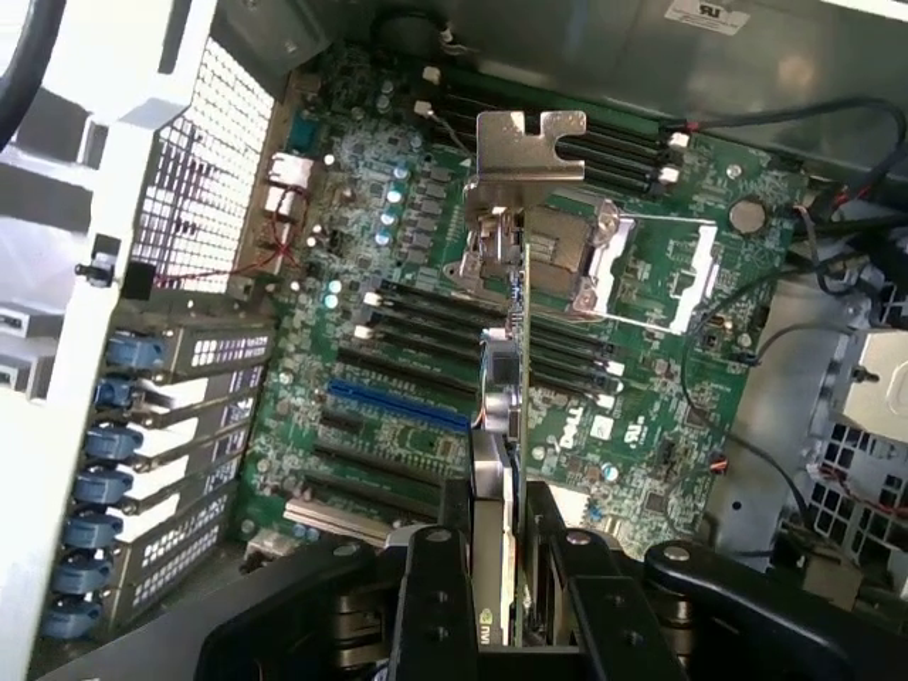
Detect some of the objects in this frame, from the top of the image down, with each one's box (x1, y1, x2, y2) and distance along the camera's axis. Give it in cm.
1. green motherboard: [236, 45, 807, 558]; 34.2 cm
2. black cable: [663, 96, 908, 146]; 27.8 cm
3. black cable: [838, 140, 908, 204]; 26.1 cm
4. black cable: [794, 206, 856, 298]; 29.7 cm
5. black cable: [796, 214, 908, 240]; 32.3 cm
6. black cable: [854, 272, 887, 328]; 31.6 cm
7. black cable: [857, 583, 908, 610]; 26.0 cm

